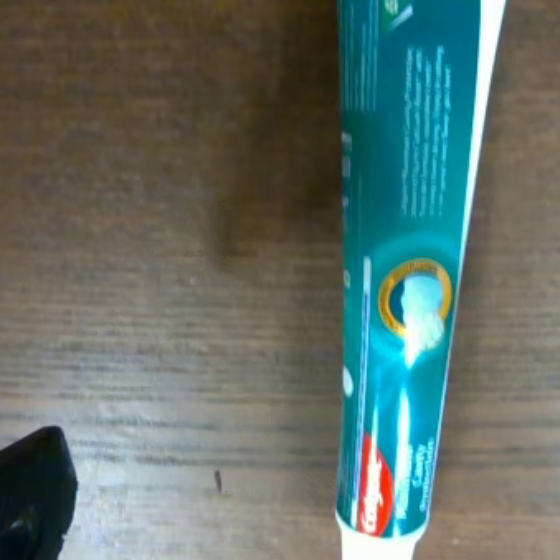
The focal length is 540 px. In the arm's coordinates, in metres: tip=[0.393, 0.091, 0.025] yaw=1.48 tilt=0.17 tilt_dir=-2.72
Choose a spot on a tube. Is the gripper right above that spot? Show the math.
Tube: pixel (422, 12)
Going straight down, the gripper lands at: (339, 402)
Error right in the image ≈ 0.013 m
Error up in the image ≈ 0.075 m
Image right, in the arm's axes = (cos(yaw), sin(yaw)) = (cos(1.48), sin(1.48)) = (0.091, 0.996)
Image up, in the arm's axes = (-sin(yaw), cos(yaw)) = (-0.996, 0.091)
Move = error right × image right + error up × image up = 0.013 × (0.091, 0.996) + 0.075 × (-0.996, 0.091) = (-0.074, 0.020) m
Target = tip + move = (0.393, 0.091) + (-0.074, 0.020) = (0.319, 0.111) m
Distance to move = √((-0.074)² + 0.020²) = 0.077 m
Lined up (within 0.02 m)? 0.077 ≥ 0.02, so no
